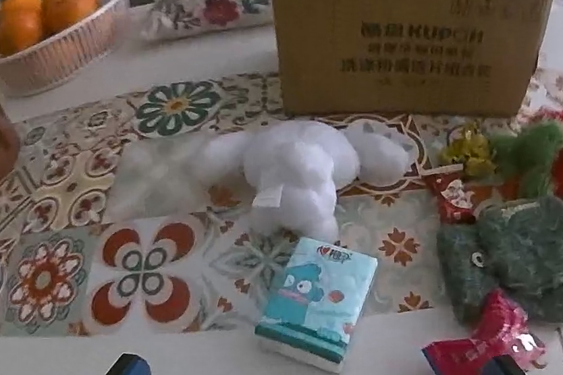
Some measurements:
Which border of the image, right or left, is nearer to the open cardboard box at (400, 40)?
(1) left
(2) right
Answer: (2) right
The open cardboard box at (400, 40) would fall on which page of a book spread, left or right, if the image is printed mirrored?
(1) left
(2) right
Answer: (1) left
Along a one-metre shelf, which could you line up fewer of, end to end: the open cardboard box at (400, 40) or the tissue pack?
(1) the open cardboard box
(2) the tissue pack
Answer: (1) the open cardboard box
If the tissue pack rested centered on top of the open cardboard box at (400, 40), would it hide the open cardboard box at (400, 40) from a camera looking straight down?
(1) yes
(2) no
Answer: (2) no
